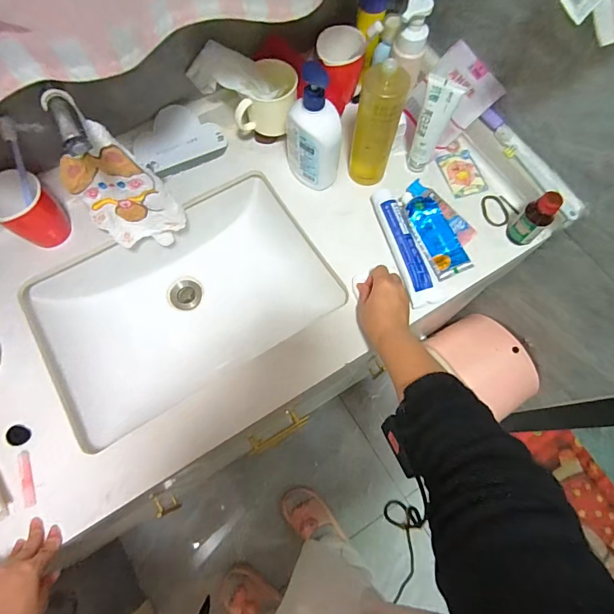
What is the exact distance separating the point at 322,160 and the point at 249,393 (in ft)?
1.18

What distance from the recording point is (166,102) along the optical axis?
2.086ft

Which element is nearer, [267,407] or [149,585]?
[267,407]

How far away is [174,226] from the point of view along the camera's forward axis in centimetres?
65.9

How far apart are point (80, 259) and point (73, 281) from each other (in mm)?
41

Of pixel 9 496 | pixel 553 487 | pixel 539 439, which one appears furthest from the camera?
pixel 539 439

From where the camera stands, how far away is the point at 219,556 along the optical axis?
1217 millimetres

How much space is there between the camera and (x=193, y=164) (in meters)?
0.70

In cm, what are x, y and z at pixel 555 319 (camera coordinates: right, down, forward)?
(49.9, 2.6, 79.8)

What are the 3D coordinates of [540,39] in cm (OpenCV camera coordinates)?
(32.0, -36.6, 54.5)

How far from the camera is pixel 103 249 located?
0.70m

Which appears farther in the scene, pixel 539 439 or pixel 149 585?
pixel 539 439

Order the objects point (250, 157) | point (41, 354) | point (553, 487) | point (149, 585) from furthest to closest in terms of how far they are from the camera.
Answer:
point (149, 585)
point (250, 157)
point (41, 354)
point (553, 487)

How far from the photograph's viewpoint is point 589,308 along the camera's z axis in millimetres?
705

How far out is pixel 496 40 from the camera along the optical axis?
591 millimetres

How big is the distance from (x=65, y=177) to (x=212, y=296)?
0.33 m

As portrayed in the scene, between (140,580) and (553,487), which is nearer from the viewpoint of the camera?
(553,487)

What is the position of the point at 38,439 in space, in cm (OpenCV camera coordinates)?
(-36.1, 17.8, 53.5)

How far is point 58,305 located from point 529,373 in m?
0.97

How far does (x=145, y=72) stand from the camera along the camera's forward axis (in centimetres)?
59.3

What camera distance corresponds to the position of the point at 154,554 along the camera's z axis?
1229mm

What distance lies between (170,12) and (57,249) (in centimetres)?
41.8

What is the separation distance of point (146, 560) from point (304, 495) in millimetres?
530
